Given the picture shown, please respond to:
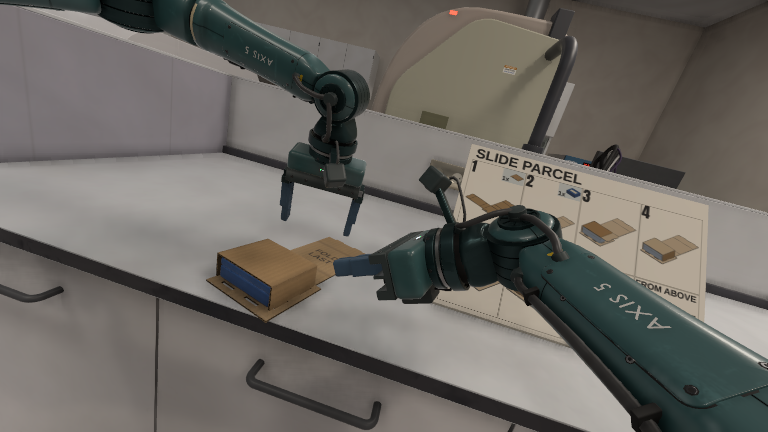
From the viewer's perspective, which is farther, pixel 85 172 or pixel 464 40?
pixel 464 40

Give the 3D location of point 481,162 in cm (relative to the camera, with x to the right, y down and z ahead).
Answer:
(18.2, -10.0, 52.5)

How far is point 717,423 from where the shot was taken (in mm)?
100

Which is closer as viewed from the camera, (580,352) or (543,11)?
(580,352)

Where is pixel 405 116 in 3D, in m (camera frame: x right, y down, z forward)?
(0.096, -0.446, 1.261)

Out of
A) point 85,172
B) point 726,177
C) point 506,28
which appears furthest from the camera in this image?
point 726,177

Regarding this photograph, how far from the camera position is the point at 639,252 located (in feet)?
1.56

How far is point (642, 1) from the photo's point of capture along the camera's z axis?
329.0 cm

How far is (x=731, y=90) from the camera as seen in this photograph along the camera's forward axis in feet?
9.54

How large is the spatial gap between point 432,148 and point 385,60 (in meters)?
3.75

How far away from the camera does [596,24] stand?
363.2cm

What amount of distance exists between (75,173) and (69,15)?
1085 millimetres

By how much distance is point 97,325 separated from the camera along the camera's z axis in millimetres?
429

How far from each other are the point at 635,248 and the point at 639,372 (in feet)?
1.54

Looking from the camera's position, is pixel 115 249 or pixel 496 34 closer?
pixel 115 249

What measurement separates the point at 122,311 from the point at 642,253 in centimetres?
82.6

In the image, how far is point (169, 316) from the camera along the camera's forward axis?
1.310 feet

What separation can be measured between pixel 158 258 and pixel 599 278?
1.672 feet

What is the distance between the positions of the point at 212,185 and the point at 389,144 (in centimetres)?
59.4

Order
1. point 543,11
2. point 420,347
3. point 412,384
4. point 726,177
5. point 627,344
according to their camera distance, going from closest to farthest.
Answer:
1. point 627,344
2. point 412,384
3. point 420,347
4. point 726,177
5. point 543,11

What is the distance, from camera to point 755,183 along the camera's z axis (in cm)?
246.0

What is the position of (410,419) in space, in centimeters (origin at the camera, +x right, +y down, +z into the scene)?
(3.5, 26.9, 37.2)

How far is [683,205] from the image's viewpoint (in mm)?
493
